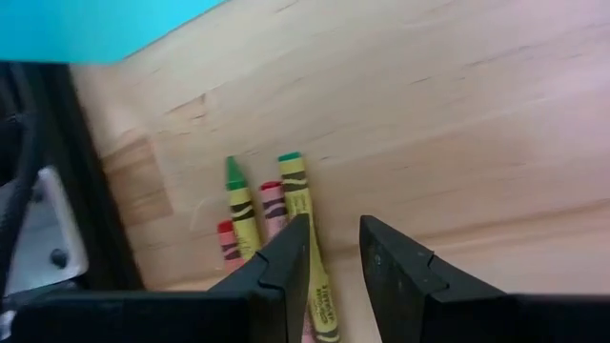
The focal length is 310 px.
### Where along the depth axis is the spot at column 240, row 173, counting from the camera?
123 millimeters

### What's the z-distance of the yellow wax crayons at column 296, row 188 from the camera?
113 millimeters

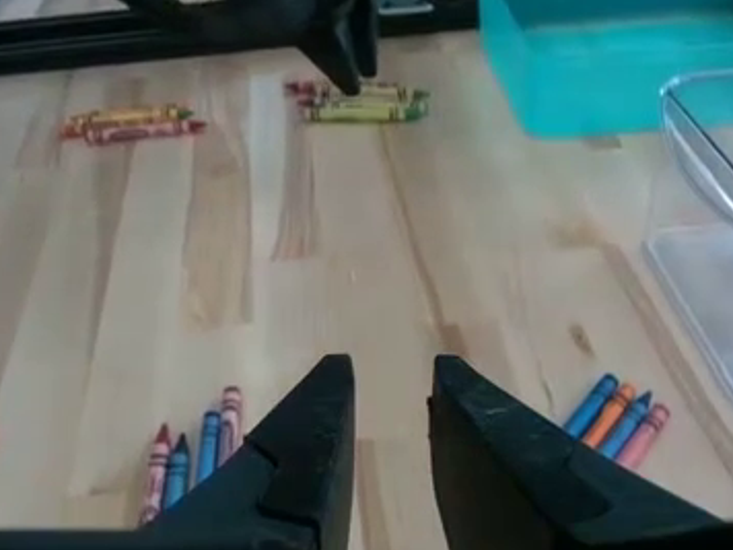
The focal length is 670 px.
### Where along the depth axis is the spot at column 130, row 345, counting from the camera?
361 millimeters

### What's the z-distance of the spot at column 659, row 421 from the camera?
314 millimeters

